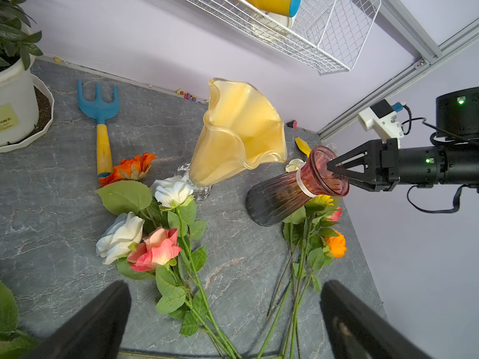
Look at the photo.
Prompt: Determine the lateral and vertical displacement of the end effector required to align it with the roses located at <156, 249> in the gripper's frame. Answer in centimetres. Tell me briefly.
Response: Go 10.2 cm to the left and 14.9 cm down.

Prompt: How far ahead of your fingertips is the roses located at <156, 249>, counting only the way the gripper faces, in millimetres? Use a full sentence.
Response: Ignoring sideways offset, the roses located at <156, 249> is ahead of the fingertips along the approach axis by 172 mm.

